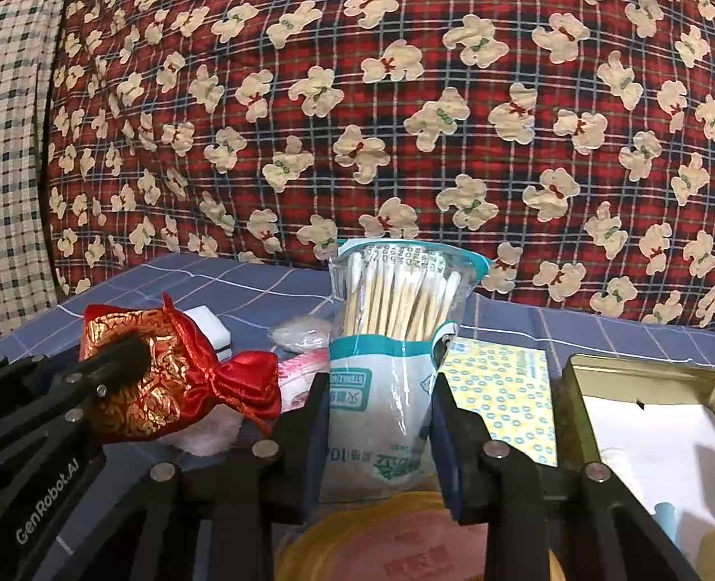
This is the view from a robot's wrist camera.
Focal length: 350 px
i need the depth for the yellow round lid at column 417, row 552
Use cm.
about 9.8cm
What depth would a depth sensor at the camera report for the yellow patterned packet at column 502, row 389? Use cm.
about 18.4cm
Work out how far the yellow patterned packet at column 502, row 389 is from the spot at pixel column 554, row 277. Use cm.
about 30.9cm
